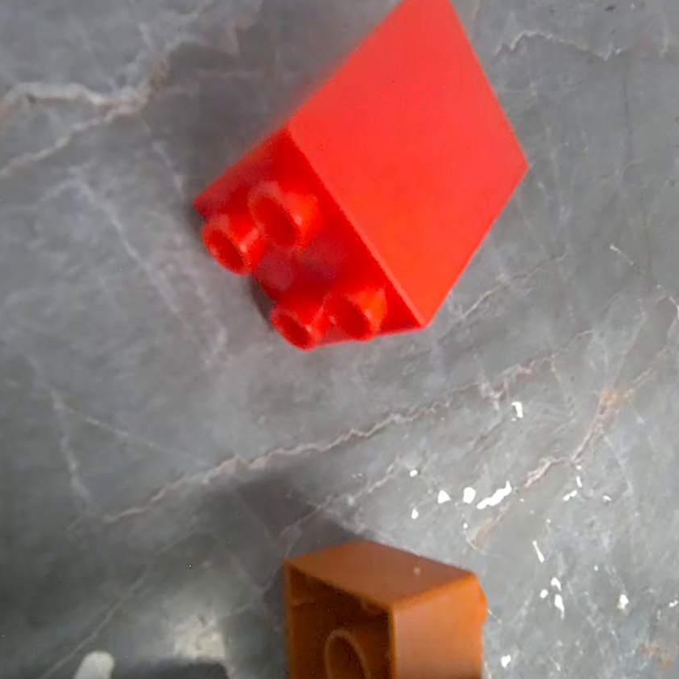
Q: Can you estimate how long the small red studded plastic brick at (354, 214) is?
a) 0.8 centimetres b) 4.8 centimetres c) 1.5 centimetres d) 2.7 centimetres
A: b
Q: How far off is the small red studded plastic brick at (354, 214) from whoever took this picture?
a) 25.2 centimetres b) 16.6 centimetres c) 7.2 centimetres d) 10.9 centimetres
A: c
Q: Please work out how wide the small red studded plastic brick at (354, 214) is.
a) 6.3 centimetres b) 3.2 centimetres
A: b
